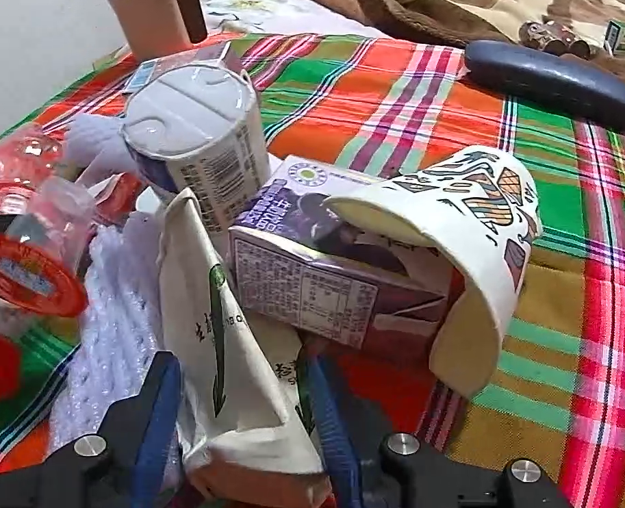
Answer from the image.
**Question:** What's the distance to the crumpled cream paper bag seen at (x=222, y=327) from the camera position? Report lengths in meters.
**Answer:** 0.107 m

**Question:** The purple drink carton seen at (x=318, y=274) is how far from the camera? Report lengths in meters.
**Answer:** 0.120 m

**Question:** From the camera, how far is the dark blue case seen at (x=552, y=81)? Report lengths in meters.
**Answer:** 0.254 m

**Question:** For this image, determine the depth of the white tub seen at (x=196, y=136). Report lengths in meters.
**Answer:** 0.127 m

